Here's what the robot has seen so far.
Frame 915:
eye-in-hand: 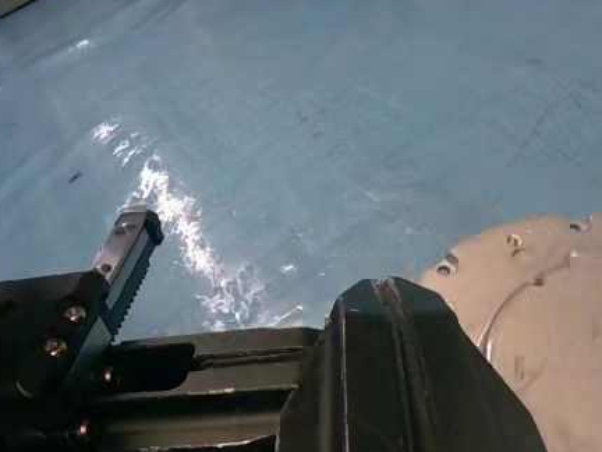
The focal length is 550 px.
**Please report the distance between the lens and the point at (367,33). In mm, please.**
343 mm.

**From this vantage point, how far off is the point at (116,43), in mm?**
469 mm.

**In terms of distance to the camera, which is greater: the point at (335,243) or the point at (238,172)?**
The point at (238,172).

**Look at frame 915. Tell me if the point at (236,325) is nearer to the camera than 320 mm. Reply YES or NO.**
YES.

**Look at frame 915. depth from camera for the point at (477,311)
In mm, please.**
115 mm.

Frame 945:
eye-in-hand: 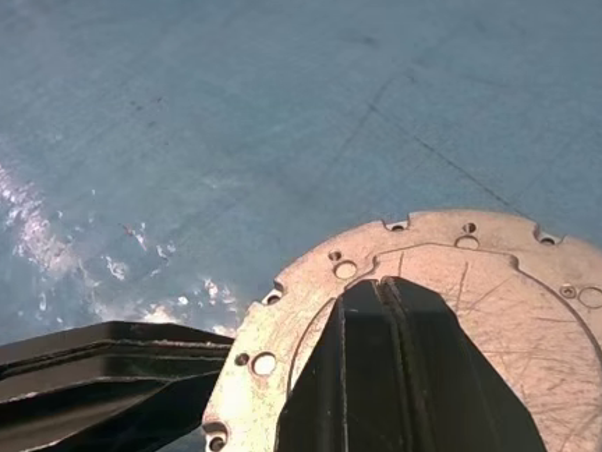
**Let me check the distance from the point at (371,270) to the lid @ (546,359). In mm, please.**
38 mm.

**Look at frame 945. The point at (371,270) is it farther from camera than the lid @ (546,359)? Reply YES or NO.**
YES.

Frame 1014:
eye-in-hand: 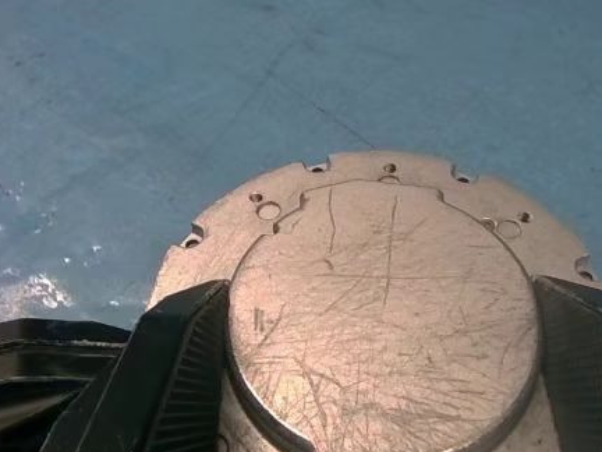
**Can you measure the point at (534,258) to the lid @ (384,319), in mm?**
37 mm.

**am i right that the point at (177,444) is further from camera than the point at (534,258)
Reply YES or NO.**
NO.

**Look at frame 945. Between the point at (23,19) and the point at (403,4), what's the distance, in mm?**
290 mm.

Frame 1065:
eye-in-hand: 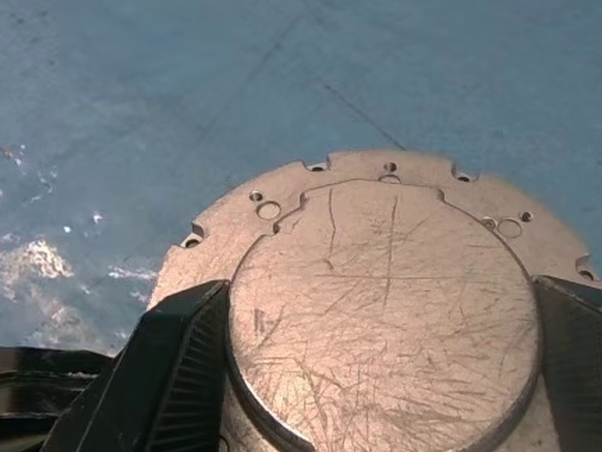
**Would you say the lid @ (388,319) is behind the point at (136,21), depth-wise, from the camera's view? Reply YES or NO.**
NO.

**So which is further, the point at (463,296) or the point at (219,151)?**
The point at (219,151).

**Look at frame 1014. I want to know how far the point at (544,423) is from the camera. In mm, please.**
87 mm.

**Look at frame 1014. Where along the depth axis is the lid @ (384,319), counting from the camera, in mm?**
94 mm.

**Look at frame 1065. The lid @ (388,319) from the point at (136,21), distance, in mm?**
210 mm.

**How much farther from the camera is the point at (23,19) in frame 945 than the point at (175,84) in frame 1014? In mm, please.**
179 mm.

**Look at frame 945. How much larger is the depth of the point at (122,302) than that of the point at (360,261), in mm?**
76 mm.

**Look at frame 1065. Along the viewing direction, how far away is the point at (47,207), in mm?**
183 mm.

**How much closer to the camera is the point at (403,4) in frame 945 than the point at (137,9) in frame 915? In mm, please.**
215 mm.

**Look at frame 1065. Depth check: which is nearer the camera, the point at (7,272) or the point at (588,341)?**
The point at (588,341).

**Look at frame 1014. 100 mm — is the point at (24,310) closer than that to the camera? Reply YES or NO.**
NO.

